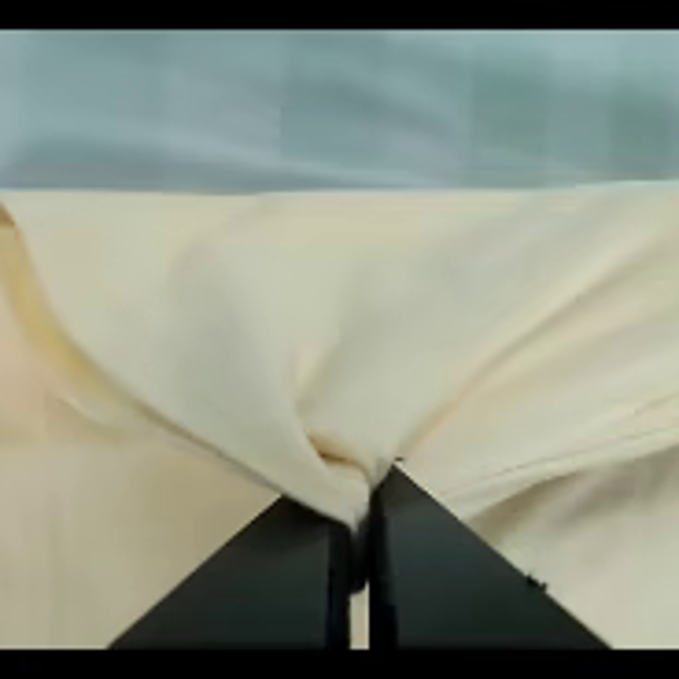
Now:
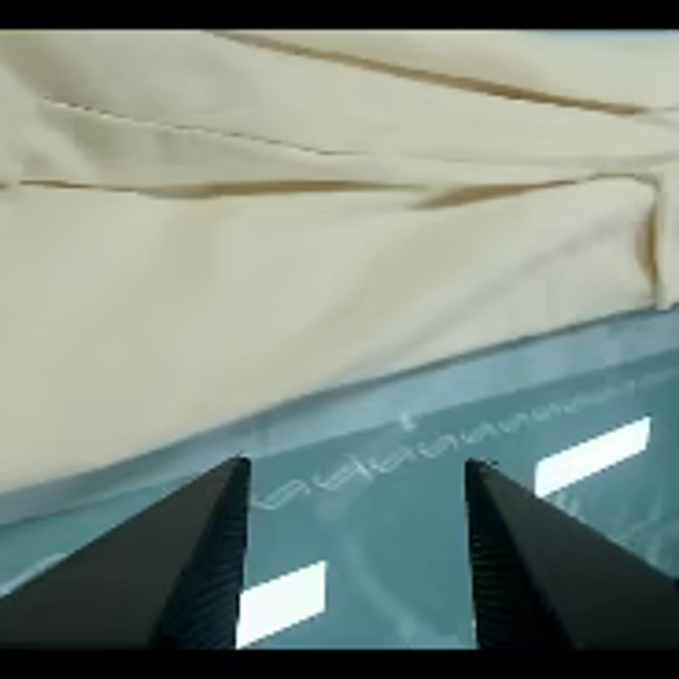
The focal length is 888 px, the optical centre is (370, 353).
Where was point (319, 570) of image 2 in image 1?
out of view
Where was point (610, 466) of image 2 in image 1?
out of view
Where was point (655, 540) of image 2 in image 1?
out of view
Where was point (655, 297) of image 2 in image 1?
out of view
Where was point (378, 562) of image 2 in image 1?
out of view
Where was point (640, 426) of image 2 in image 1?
out of view
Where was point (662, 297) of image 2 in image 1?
out of view
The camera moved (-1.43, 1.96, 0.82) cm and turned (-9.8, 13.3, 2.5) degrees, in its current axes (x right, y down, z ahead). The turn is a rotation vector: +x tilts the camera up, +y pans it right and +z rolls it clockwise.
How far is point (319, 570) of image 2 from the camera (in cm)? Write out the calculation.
Match in image 1: out of view, so can't triangulate
Estimated depth ≈ 37.9 cm
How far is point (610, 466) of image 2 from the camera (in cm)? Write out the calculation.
Match in image 1: out of view, so can't triangulate
Estimated depth ≈ 59.5 cm
